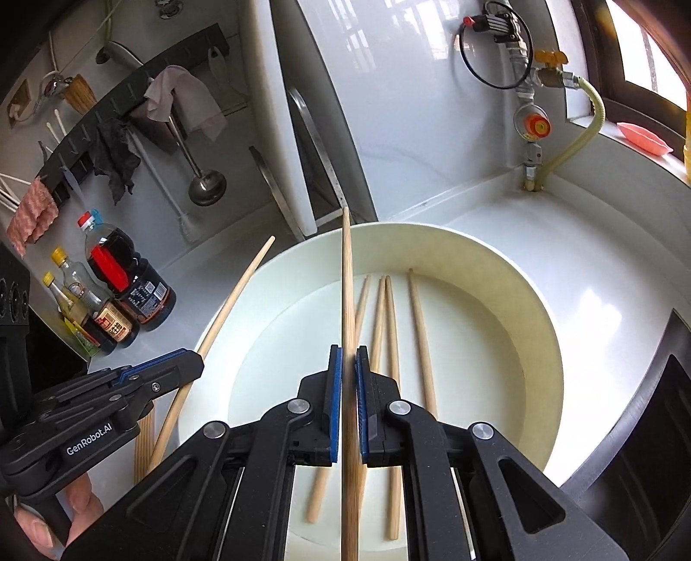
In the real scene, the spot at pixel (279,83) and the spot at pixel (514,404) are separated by 33.3cm, point to point.
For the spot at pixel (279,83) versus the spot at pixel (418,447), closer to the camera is the spot at pixel (418,447).
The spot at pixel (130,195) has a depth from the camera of 36.9cm.
